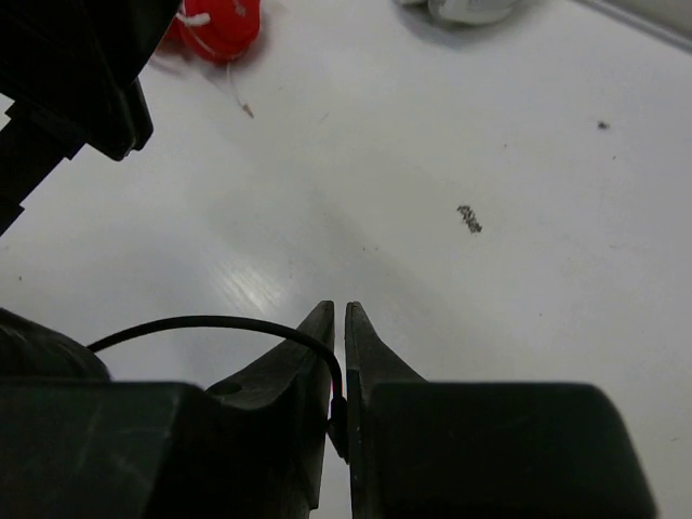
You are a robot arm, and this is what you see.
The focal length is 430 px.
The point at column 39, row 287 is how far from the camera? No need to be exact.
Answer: The distance from the camera to the point at column 39, row 287 is 347mm.
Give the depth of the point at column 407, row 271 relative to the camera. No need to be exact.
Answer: The distance between the lens and the point at column 407, row 271 is 336mm.
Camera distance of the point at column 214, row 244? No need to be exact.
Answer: From the look of it, the point at column 214, row 244 is 357mm from the camera.
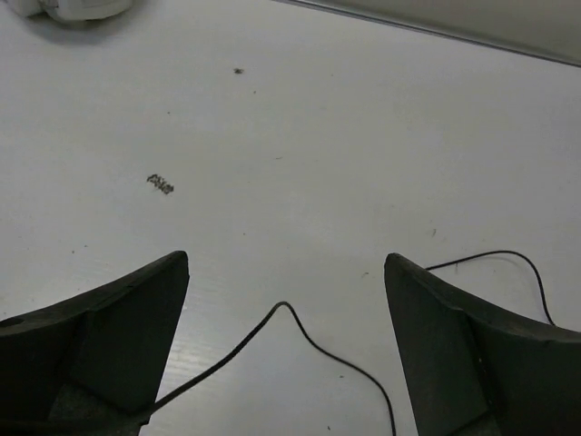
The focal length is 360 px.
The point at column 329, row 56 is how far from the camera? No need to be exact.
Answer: The distance from the camera to the point at column 329, row 56 is 437mm.
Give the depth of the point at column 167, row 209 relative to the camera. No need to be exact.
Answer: The distance between the lens and the point at column 167, row 209 is 324mm.
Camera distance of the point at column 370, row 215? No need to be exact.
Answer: From the look of it, the point at column 370, row 215 is 339mm from the camera.
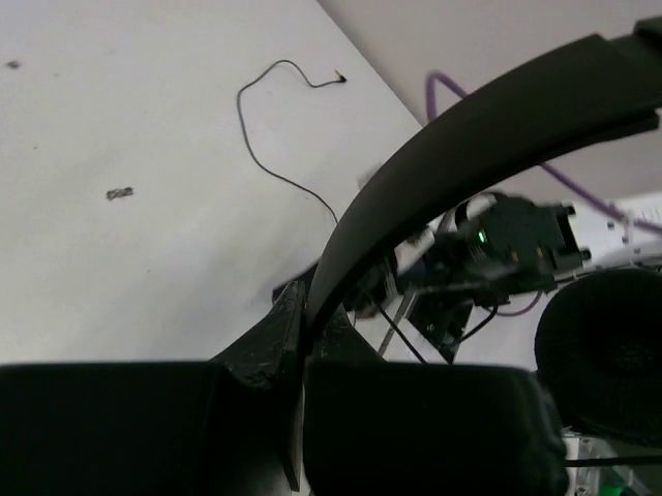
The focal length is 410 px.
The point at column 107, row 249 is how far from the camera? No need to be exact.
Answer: The distance from the camera to the point at column 107, row 249 is 420mm.
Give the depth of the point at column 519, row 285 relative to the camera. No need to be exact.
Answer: The distance between the lens and the point at column 519, row 285 is 377mm.
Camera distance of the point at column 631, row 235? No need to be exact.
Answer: From the look of it, the point at column 631, row 235 is 380mm from the camera.
